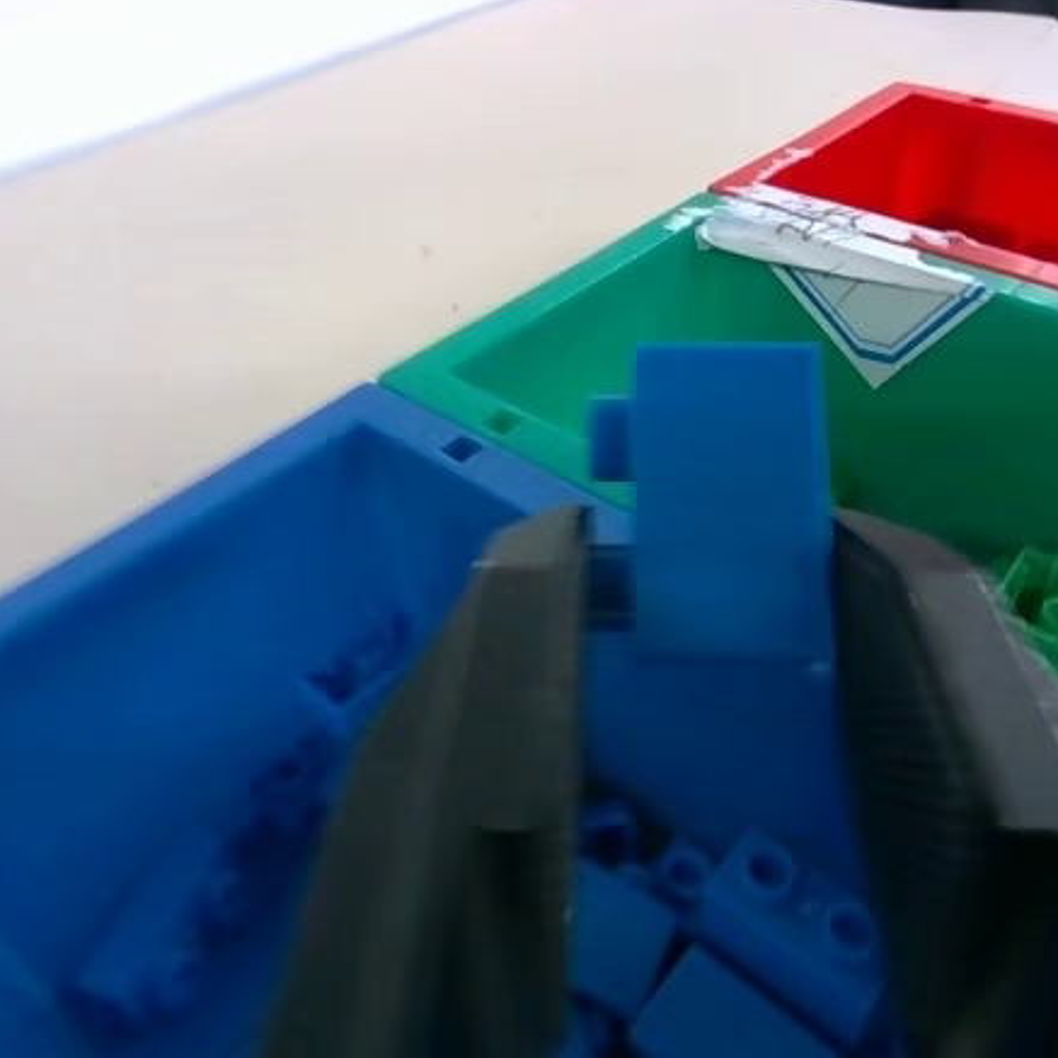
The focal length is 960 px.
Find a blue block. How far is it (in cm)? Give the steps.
Pixel: (785, 923)
Endpoints: (765, 987), (839, 888)
Apparent span = sqrt((839 - 765)^2 + (987 - 888)^2) = 124 px
Real span: about 1.9 cm
Depth = focal length * real span / apparent span = 960 * 1.9 / 124 = 14.7 cm
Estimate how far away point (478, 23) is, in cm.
71.2
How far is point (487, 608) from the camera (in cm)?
7.6
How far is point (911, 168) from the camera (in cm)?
34.3
